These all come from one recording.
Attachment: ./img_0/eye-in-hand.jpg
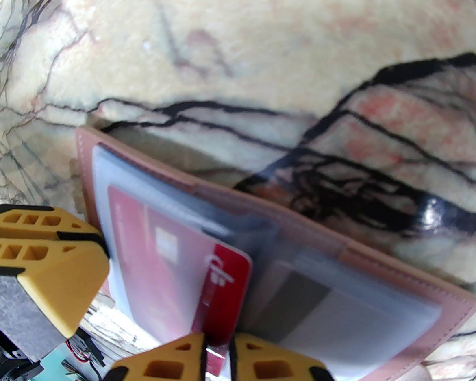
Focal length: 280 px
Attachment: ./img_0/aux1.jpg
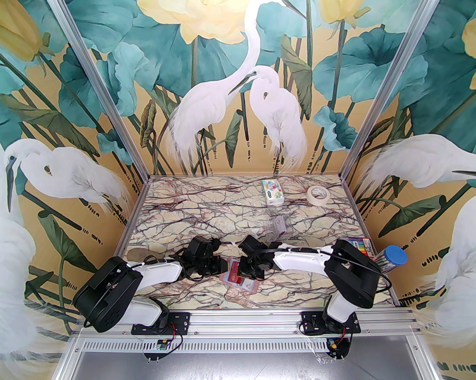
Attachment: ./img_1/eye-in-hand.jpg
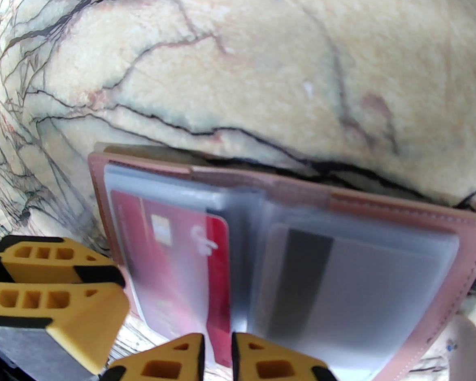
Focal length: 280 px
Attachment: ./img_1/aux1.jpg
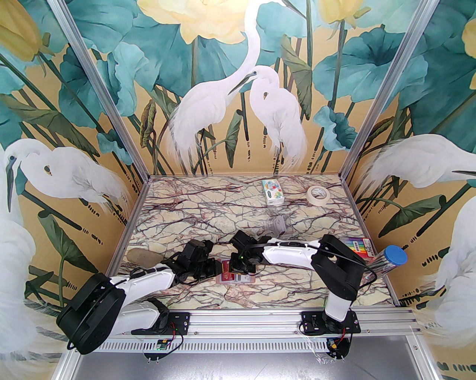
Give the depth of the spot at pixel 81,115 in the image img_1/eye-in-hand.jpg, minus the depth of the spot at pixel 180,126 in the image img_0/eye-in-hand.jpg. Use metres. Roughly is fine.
0.03 m
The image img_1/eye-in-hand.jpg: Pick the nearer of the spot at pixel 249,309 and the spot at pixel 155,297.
The spot at pixel 249,309
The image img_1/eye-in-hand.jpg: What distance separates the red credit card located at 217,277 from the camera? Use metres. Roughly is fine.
0.09 m
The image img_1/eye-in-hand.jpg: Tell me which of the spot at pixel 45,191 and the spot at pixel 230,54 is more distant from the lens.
The spot at pixel 45,191
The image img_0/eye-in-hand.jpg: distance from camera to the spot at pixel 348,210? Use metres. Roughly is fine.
0.07 m
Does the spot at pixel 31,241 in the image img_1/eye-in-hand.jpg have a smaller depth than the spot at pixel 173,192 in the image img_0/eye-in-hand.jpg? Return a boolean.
False
